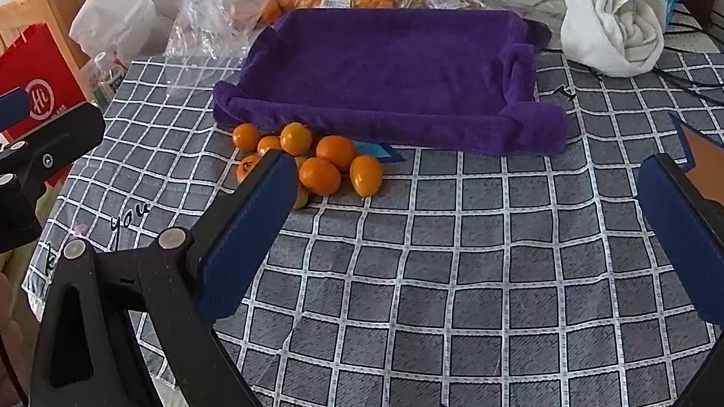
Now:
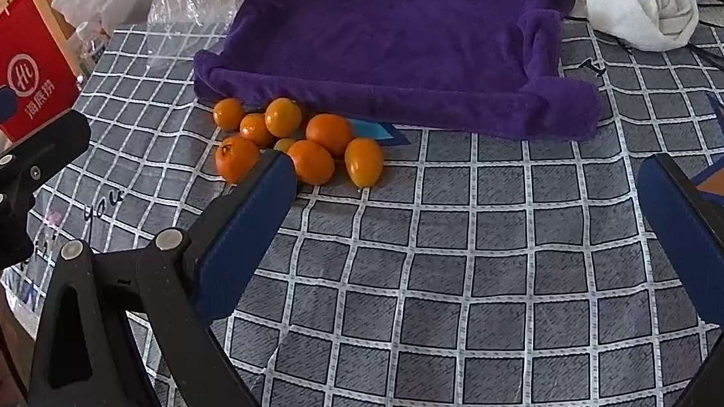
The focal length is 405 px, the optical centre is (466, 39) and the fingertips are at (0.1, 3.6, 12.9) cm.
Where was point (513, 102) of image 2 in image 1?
[492, 124]
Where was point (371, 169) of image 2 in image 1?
[372, 181]
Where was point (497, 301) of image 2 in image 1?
[478, 287]
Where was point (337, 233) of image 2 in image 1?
[344, 235]
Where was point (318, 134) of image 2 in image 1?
[327, 152]
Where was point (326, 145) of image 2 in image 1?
[334, 161]
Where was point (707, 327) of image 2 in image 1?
[666, 313]
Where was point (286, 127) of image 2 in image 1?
[299, 147]
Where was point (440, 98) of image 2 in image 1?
[430, 121]
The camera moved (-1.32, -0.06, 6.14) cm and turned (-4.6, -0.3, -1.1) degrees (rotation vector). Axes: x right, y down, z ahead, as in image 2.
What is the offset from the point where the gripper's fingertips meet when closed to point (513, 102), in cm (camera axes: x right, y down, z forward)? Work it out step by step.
Match in image 1: (492, 124)
Lens distortion: small
Without the rotation = (492, 124) rotated by (4.6, 0.3, 1.1) degrees = (492, 91)
Parallax in x = 492 − 513 = -21 px
Pixels from centre = 492 − 466 = 26 px
Depth = (focal length × move right − pixels from centre × move ahead) ÷ parallax = (405 × (-1.32) − 26 × 6.14) ÷ (-21) = (-534.6 − 159.64) ÷ (-21) = -694.24 ÷ (-21) = 33.1 cm
Right of the camera ≈ 3.9 cm
Down from the camera ≈ 5.3 cm
From the fingertips = (right, down, depth) − fingertips = (3.9, 5.3, 33.1) − (0.1, 3.6, 12.9) = (3.8, 1.7, 20.2) cm
Between the fingers? no
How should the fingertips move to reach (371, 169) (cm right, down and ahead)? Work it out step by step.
Match in image 1: (372, 181)
Lens distortion: too large to triangulate
Estimated depth ≈ 29.5 cm
Right of the camera ≈ -7.3 cm
Down from the camera ≈ 10.0 cm
From the fingertips = (right, down, depth) − fingertips = (-7.3, 10.0, 29.5) − (0.1, 3.6, 12.9) = (-7.4, 6.4, 16.6) cm
Between the fingers? no
